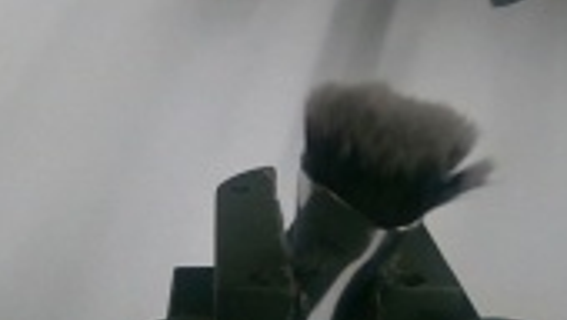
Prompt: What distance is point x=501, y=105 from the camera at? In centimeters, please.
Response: Around 28.8 cm.

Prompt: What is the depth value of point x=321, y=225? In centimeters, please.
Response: Estimated at 8.6 cm.

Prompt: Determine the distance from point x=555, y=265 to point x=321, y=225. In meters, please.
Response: ~0.194 m

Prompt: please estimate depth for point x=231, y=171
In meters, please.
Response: 0.247 m, roughly.

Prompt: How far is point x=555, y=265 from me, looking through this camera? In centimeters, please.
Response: Looks like 25.6 cm.

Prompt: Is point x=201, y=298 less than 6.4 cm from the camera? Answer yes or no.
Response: no

